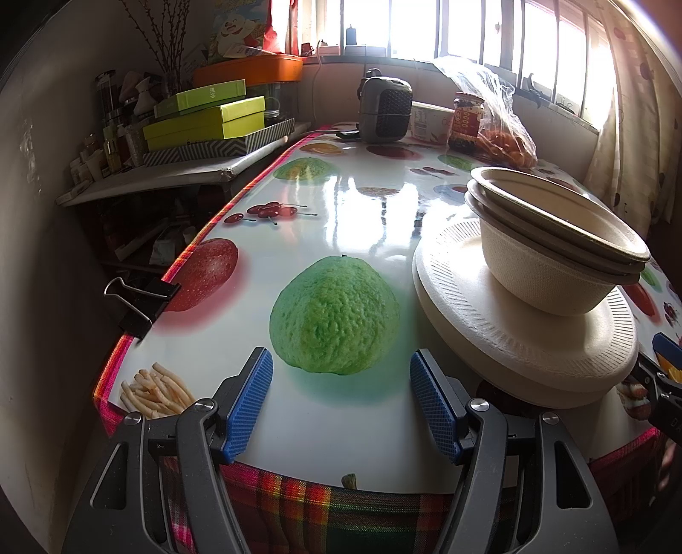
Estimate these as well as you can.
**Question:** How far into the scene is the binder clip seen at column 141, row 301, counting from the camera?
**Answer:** 0.149 meters

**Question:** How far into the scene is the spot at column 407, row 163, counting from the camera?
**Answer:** 0.349 meters

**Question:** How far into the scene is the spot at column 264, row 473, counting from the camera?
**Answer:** 0.086 meters

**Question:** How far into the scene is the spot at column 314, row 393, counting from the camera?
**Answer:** 0.114 meters

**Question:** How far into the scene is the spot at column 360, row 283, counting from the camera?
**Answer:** 0.167 meters

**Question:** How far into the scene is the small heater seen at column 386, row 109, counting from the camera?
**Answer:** 0.383 meters

